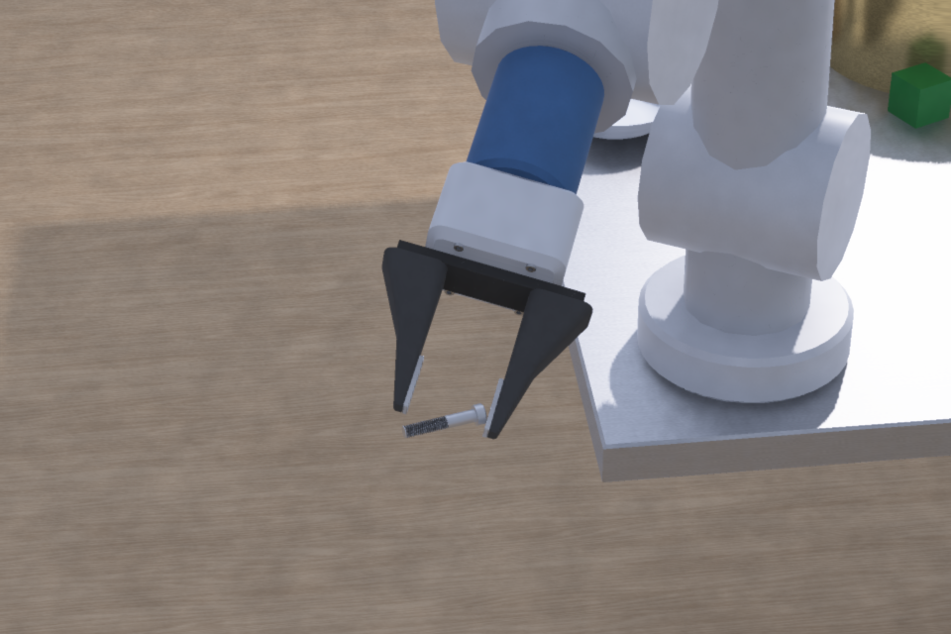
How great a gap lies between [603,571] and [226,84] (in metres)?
1.306

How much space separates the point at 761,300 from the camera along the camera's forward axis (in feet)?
4.040

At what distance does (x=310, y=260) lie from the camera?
272.3 cm

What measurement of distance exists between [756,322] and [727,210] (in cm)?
9.0

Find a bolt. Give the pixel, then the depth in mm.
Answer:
(447, 421), 853 mm

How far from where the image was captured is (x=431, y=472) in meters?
2.329

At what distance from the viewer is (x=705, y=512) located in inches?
88.96

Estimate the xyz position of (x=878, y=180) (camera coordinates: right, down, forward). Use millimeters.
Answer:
(303, -103, 1474)

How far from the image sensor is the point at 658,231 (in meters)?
1.224

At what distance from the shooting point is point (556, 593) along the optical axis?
7.051ft

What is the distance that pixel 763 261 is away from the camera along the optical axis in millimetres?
1207

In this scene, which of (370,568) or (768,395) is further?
(370,568)

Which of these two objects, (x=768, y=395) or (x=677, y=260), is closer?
(x=768, y=395)

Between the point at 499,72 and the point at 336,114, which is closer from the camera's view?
the point at 499,72

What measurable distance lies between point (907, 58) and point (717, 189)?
0.448 m

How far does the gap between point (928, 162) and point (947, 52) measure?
0.370ft

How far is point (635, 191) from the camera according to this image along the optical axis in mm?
1466

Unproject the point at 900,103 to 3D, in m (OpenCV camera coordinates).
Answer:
(0.336, -0.169, 1.546)
